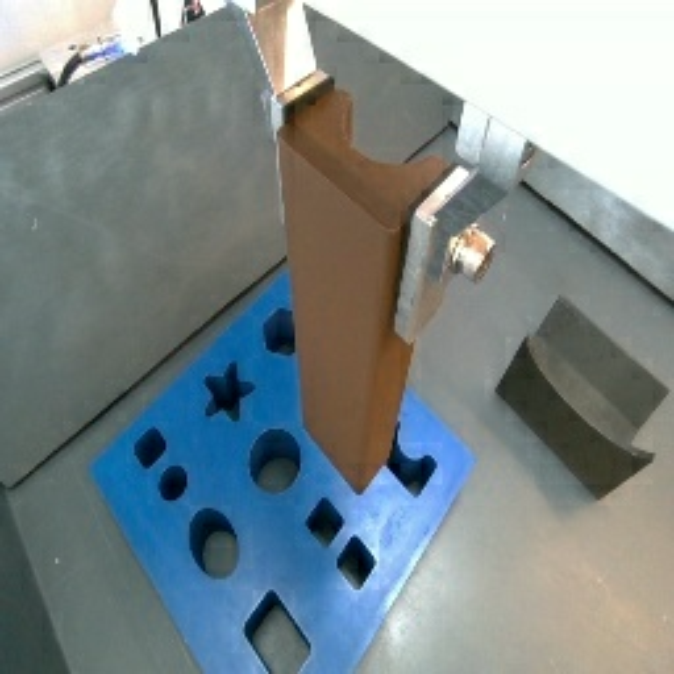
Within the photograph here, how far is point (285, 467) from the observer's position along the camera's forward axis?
379mm

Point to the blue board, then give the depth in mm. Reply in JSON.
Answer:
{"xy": [277, 541], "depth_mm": 309}

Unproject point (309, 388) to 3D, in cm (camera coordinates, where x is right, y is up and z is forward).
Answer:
(-1.0, -1.8, 20.2)

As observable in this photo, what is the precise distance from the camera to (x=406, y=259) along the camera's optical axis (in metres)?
0.119

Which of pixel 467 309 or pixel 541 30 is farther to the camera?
pixel 467 309

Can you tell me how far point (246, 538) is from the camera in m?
0.309

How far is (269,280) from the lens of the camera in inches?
18.93

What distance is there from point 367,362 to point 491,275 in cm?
39.5

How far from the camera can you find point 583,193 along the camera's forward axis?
1.767 feet

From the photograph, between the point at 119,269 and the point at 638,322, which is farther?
the point at 638,322

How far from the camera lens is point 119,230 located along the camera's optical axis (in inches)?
15.52

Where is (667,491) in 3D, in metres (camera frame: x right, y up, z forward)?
(0.318, -0.107, 0.385)

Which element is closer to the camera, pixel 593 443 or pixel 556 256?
pixel 593 443

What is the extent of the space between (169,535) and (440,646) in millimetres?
221

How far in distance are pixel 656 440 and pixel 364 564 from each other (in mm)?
310

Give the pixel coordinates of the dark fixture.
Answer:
(580, 398)

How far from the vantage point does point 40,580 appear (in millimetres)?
337

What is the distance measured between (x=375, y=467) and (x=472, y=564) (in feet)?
0.644

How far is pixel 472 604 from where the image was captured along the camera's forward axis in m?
0.339
